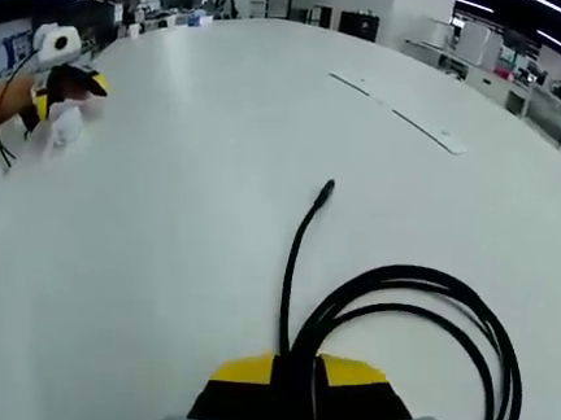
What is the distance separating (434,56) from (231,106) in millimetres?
3272

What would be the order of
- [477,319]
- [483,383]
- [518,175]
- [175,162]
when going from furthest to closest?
[518,175], [175,162], [477,319], [483,383]

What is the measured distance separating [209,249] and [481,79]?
8.037 ft

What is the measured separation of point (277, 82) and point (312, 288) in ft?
1.222

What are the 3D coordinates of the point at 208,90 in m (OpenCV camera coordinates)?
(-0.111, -0.185, 0.380)

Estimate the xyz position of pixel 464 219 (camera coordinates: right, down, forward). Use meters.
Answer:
(0.162, 0.005, 0.203)

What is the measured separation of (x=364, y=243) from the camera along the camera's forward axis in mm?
177

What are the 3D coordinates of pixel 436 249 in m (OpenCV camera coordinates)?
(0.115, 0.027, 0.176)

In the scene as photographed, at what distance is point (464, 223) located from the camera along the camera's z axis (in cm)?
19.9

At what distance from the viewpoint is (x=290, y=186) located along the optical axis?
0.216 metres

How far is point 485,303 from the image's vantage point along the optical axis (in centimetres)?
13.5

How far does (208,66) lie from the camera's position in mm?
498

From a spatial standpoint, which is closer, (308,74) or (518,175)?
(518,175)

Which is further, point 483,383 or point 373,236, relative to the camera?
point 373,236

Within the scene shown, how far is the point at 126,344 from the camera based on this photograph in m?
0.117

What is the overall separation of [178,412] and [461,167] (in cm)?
34.8

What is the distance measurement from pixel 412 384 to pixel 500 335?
0.249ft

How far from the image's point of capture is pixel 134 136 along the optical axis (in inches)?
10.79

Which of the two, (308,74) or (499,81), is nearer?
(308,74)

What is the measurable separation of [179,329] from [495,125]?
25.77 inches

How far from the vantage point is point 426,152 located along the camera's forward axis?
28.4 cm

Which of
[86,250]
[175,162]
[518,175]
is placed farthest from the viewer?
[518,175]

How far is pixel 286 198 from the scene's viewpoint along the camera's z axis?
0.205 m
